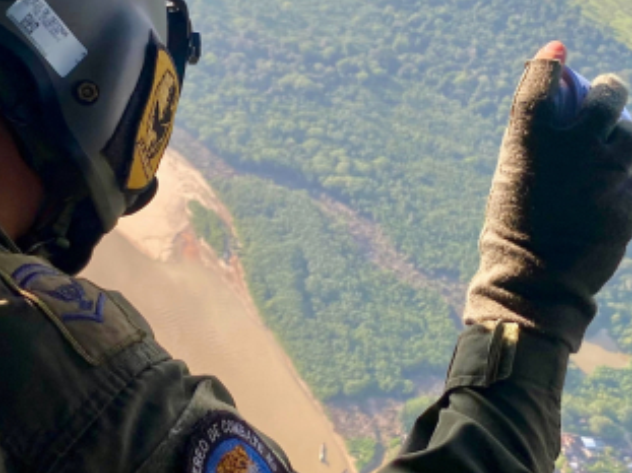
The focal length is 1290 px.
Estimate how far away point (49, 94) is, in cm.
78.3
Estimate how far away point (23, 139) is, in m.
0.787
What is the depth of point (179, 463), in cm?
65.5
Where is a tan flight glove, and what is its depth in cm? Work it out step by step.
Location: (557, 208)
Opposite edges: (533, 325), (561, 49)
Size in pixels = sqrt((561 - 533)^2 + (325 - 49)^2) = 277 px
Physical size ≈ 18.5 cm
Distance from the camera = focal length * physical size / size in pixels = 1290 * 18.5 / 277 = 86.2 cm
